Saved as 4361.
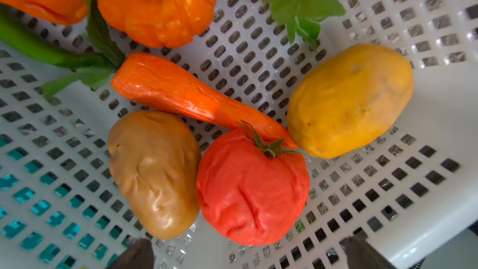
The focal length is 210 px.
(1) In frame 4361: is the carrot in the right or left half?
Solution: Left.
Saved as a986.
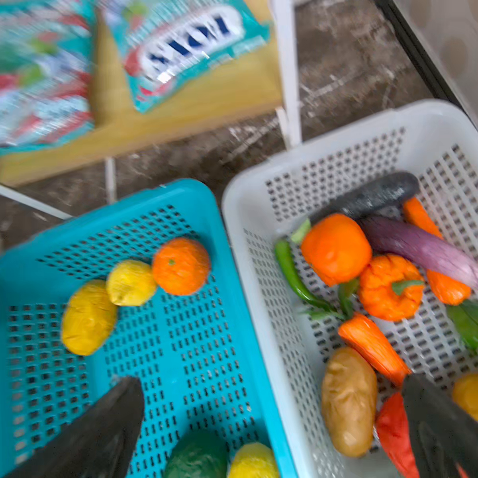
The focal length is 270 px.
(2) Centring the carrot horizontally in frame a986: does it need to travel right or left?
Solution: Left.
